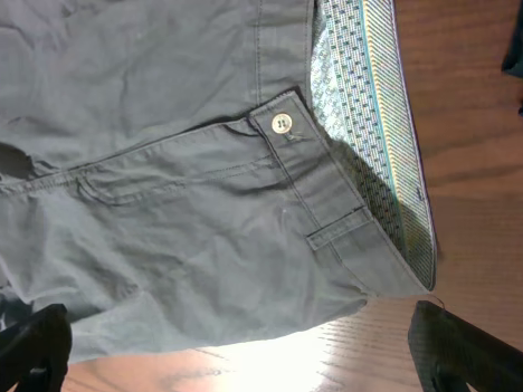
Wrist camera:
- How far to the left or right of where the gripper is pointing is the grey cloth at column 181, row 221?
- My estimate is 5.1 centimetres to the left.
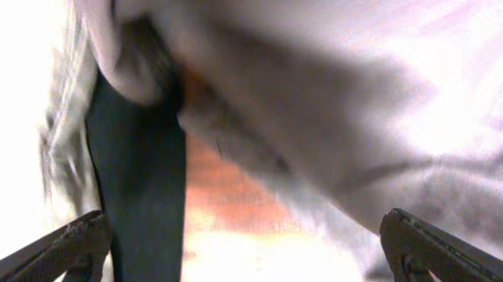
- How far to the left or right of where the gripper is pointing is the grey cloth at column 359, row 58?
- My estimate is 6.8 centimetres to the right.
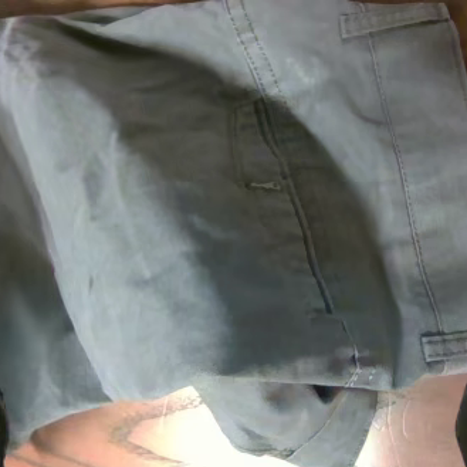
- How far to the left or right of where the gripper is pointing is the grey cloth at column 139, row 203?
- My estimate is 3.7 centimetres to the left.
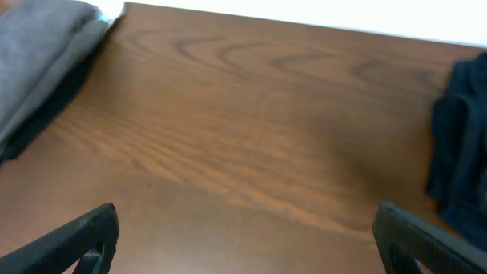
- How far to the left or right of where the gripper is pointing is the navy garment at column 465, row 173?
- My estimate is 26.0 centimetres to the right.
